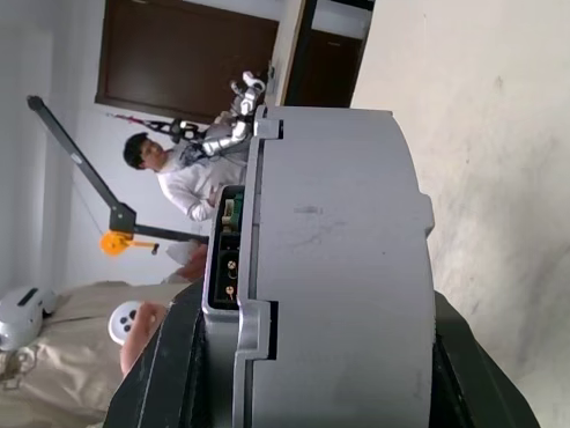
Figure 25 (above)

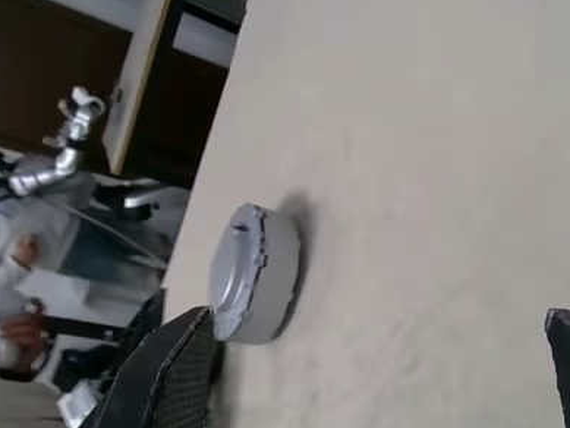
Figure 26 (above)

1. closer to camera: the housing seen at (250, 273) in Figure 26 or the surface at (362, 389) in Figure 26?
the surface at (362, 389) in Figure 26
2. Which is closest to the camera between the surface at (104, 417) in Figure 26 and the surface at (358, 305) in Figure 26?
the surface at (104, 417) in Figure 26
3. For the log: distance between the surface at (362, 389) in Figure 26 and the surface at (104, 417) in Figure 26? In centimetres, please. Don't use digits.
twenty centimetres
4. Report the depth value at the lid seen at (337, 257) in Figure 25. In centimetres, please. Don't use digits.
seven centimetres
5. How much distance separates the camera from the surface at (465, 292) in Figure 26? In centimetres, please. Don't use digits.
twenty-one centimetres
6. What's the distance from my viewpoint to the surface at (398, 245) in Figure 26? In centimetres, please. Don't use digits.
twenty-six centimetres
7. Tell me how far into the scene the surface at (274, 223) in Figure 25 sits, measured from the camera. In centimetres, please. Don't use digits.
seven centimetres
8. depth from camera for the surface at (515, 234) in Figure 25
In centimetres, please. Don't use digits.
twenty-three centimetres
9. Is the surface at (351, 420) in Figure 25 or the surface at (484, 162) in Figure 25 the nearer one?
the surface at (351, 420) in Figure 25
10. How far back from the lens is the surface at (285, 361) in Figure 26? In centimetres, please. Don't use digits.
thirty-three centimetres
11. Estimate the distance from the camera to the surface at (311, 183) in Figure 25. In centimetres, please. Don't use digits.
seven centimetres
